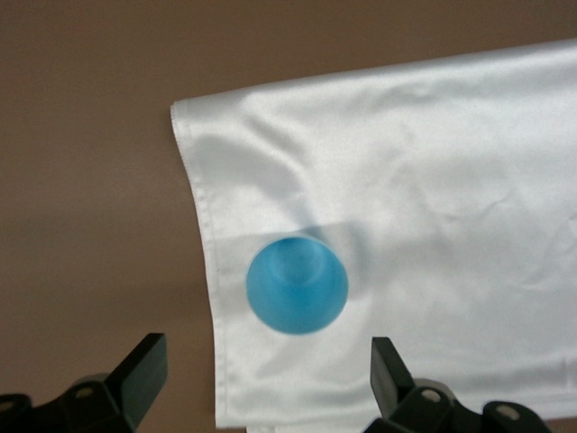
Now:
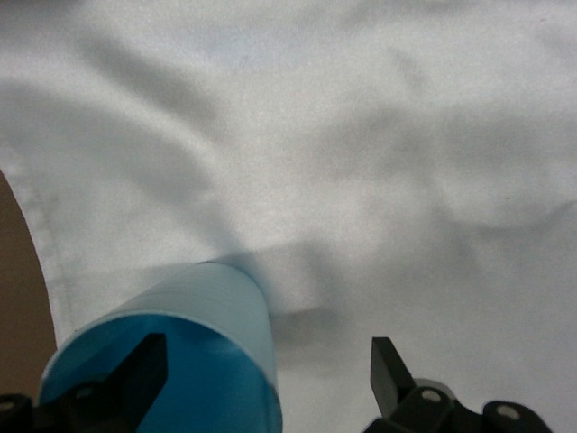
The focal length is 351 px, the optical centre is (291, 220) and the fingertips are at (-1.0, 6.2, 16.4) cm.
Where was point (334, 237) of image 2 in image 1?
[364, 219]
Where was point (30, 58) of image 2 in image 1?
[221, 125]
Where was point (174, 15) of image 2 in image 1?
[286, 103]
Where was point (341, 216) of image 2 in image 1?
[369, 207]
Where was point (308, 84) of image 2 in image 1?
[352, 136]
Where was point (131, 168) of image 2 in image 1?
[258, 179]
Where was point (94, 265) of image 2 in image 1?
[230, 232]
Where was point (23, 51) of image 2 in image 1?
[218, 122]
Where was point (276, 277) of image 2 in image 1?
[333, 240]
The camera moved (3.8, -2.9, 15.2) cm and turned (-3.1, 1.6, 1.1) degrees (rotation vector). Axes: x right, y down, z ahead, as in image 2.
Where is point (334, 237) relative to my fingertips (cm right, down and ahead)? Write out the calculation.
Match in image 1: (364, 219)
Lens distortion: small
Corrected for the turn = (364, 219) rotated by (3.1, -1.6, -1.1) degrees = (354, 199)
Shift in y = 199 - 237 = -38 px
Pixels from centre = 199 - 220 = -21 px
Depth = (focal length × move down - pixels from centre × move ahead) / shift = (351 × (-2.9) - (-21) × 15.2) / (-38) = (-1017.9 - (-319.2)) / (-38) = -698.7 / (-38) = 18.4 cm
Right of the camera = (x - centre x) × depth / focal length = (334 - 291) × 18.4 / 351 = 2.3 cm
Down from the camera = (y - centre y) × depth / focal length = (237 - 220) × 18.4 / 351 = 0.9 cm
Offset = (right, down, depth) - fingertips = (2.3, 0.9, 18.4) - (-1.0, 6.2, 16.4) = (3.3, -5.3, 2.0) cm
Between the fingers? no
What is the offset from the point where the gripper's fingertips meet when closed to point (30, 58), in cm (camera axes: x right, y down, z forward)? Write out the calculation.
Match in image 1: (221, 125)
Lens distortion: small
Corrected for the turn = (221, 125) rotated by (3.1, -1.6, -1.1) degrees = (207, 105)
Shift in x = 207 - 30 = 177 px
Pixels from centre = 207 - 291 = -84 px
Depth = (focal length × move right - pixels from centre × move ahead) / shift = (351 × 3.8 - (-84) × 15.2) / 177 = (1333.8 - (-1276.8)) / 177 = 2610.6 / 177 = 14.7 cm
Right of the camera ≈ -11.1 cm
Down from the camera ≈ -6.9 cm
Offset = (right, down, depth) - fingertips = (-11.1, -6.9, 14.7) - (-1.0, 6.2, 16.4) = (-10.1, -13.1, -1.7) cm
Between the fingers? no
